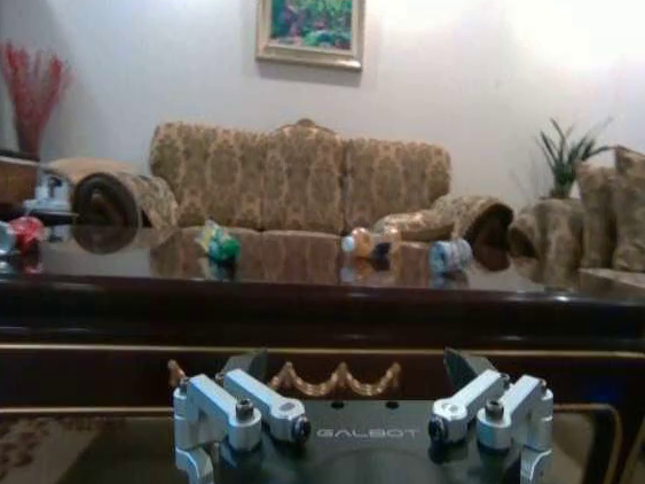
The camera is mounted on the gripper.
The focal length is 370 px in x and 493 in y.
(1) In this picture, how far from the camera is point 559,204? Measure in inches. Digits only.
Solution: 69
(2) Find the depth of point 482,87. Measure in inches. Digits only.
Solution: 115
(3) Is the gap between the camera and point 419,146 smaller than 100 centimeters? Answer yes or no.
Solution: no
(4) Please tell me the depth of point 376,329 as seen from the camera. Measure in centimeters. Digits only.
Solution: 76
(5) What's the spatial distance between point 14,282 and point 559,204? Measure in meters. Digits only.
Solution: 2.04
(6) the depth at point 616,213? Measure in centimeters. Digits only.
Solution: 156
